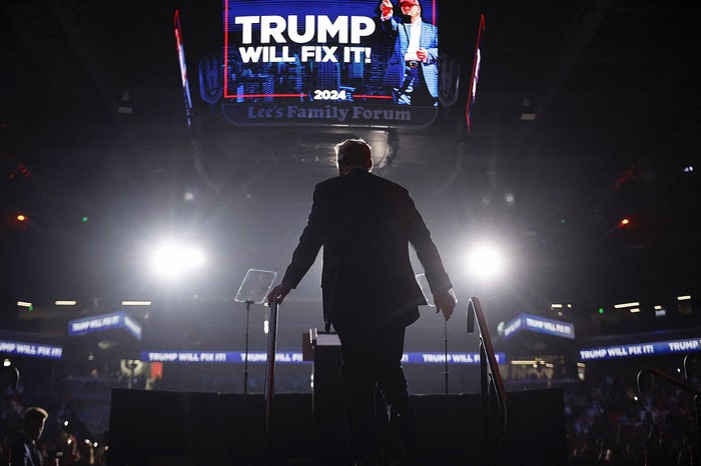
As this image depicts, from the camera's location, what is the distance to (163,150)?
536 inches

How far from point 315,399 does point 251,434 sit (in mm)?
679

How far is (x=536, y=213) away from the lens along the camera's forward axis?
722 inches

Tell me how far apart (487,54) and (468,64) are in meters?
0.92

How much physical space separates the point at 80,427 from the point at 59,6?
32.4 feet

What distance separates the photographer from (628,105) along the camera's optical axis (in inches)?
475

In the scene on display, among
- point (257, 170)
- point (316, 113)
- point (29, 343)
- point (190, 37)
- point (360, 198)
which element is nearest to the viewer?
point (360, 198)

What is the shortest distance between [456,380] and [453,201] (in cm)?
812

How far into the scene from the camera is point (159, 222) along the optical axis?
17875mm

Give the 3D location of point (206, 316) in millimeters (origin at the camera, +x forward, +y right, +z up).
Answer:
(22297, -5277, -3071)

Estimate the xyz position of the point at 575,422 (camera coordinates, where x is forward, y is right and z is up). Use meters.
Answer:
(17.20, 6.37, -5.38)

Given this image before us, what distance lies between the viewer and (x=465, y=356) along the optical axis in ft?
66.3

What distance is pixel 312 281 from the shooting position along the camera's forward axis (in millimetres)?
22562

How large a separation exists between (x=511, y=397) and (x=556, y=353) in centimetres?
2338

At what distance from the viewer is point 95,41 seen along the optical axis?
390 inches

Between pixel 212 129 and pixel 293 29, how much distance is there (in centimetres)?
395

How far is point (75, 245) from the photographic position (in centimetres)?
1995

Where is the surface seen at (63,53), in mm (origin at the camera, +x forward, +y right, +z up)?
(9516, -4497, 2817)

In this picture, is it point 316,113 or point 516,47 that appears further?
point 516,47

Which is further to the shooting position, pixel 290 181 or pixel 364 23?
pixel 290 181

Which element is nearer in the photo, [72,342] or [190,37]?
[190,37]

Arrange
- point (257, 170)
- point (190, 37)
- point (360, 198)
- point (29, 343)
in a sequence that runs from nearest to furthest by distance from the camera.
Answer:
point (360, 198)
point (190, 37)
point (257, 170)
point (29, 343)

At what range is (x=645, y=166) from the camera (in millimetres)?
13562
